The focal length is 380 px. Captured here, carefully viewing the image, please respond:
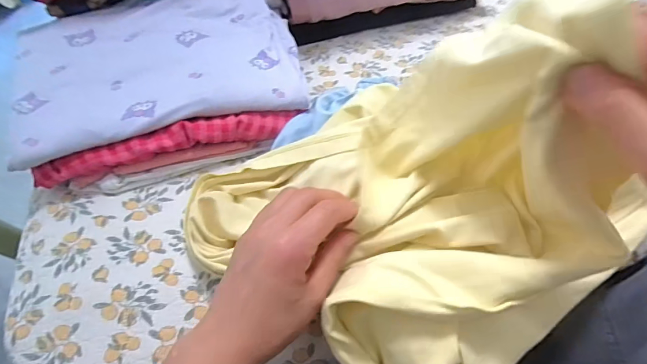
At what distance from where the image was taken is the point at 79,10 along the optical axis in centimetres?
44.6

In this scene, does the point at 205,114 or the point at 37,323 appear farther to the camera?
the point at 205,114

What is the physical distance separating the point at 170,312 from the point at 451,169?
255 millimetres

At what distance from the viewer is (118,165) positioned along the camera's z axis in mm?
369

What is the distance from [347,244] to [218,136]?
0.192 metres

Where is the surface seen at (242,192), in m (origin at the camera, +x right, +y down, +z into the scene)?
(-0.078, 0.010, 0.365)

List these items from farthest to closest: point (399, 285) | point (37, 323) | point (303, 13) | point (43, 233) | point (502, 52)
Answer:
point (303, 13) > point (43, 233) > point (37, 323) > point (399, 285) > point (502, 52)

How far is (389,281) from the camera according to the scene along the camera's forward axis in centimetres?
25.0

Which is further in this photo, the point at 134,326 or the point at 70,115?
the point at 70,115

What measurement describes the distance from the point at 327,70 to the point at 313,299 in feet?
1.154

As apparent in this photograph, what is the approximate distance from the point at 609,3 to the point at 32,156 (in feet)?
1.437

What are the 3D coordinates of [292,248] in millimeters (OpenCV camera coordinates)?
(-19, 42, 237)

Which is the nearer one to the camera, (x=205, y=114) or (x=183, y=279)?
(x=183, y=279)

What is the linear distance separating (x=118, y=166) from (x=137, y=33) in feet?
0.567

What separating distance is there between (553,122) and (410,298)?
13.3 cm

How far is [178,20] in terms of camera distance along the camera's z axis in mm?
449

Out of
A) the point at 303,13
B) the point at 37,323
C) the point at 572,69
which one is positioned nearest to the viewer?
the point at 572,69

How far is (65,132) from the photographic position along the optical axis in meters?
0.364

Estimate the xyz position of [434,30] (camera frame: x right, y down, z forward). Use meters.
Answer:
(0.167, -0.228, 0.570)

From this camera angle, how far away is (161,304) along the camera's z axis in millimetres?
311

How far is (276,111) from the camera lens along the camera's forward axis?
1.363 feet

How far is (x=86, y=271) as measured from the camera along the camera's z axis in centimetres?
32.6

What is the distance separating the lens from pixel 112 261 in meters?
0.331
